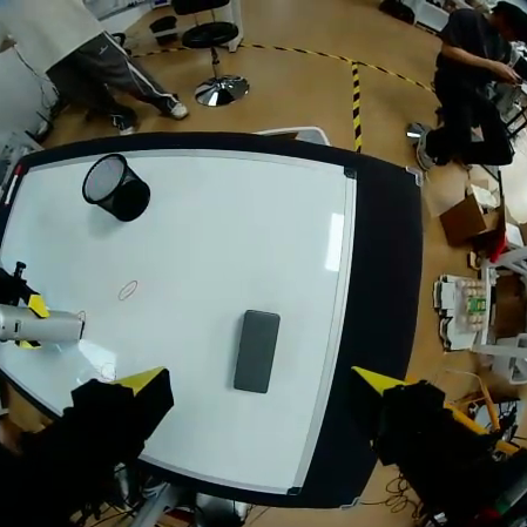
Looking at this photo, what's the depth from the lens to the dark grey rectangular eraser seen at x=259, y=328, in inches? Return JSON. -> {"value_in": 12.7}
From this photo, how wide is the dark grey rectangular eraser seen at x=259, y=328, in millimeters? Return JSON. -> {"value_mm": 47}
